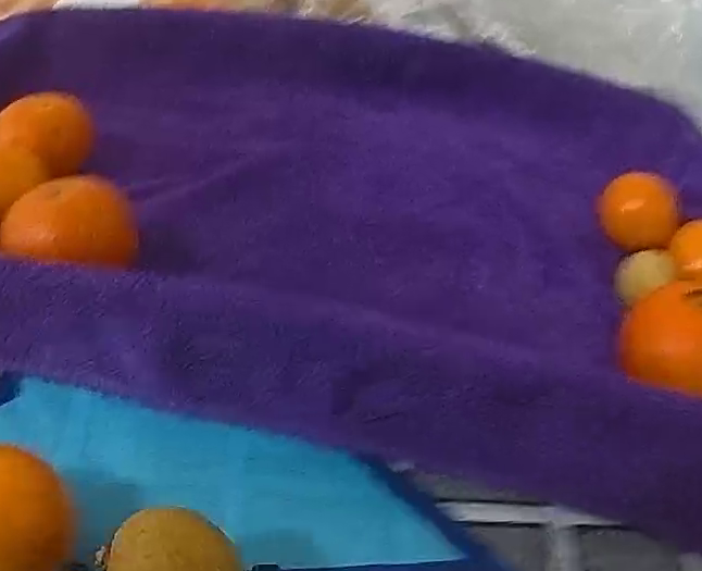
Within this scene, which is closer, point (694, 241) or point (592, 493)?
point (592, 493)

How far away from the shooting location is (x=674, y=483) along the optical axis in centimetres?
14.9

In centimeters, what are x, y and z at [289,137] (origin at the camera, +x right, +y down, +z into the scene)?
(-2.3, -6.1, 27.1)

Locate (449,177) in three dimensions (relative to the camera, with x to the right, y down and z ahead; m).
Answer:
(0.040, -0.043, 0.262)

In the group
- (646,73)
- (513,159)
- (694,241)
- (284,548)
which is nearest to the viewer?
(284,548)

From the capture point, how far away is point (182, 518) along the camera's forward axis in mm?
107

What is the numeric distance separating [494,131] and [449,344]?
178mm

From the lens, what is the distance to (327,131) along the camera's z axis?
280 millimetres

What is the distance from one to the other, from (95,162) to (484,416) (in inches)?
6.95

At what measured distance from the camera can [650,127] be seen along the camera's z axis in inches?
11.45

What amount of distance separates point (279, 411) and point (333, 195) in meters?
0.105

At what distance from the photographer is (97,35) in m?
0.296

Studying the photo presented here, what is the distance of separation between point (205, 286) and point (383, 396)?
0.047 meters

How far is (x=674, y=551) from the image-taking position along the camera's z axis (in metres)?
0.155

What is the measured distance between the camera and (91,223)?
0.573 feet

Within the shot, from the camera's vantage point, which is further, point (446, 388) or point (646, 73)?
point (646, 73)

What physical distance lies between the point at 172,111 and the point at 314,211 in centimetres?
9.6

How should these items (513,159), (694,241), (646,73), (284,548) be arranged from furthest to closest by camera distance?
(646,73), (513,159), (694,241), (284,548)

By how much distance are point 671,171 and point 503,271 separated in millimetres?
124

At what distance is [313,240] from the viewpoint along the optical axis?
0.718 feet

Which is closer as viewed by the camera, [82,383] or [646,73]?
[82,383]

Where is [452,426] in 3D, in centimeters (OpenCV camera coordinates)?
(2.4, 3.2, 15.4)

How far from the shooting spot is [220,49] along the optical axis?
0.984 ft
